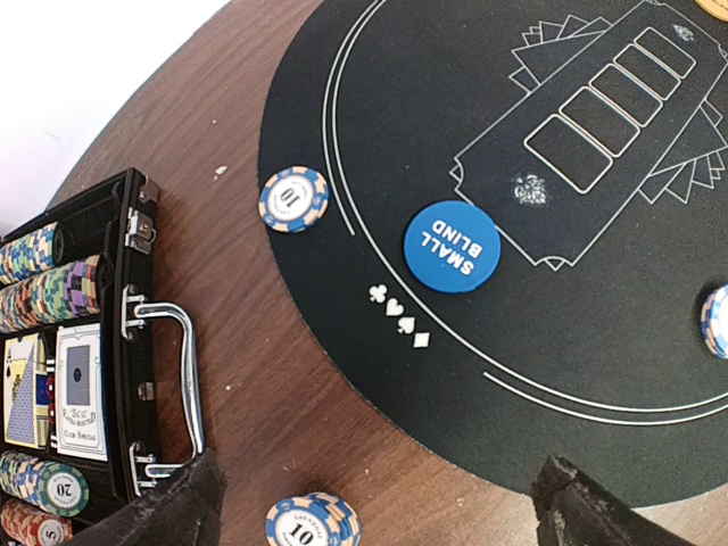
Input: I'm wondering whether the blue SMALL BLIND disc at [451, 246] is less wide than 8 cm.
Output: Yep.
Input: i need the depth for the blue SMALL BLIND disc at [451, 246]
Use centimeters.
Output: 18.8
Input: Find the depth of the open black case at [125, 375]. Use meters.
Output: 0.189
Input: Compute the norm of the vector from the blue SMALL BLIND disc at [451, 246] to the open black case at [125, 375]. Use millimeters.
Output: 199
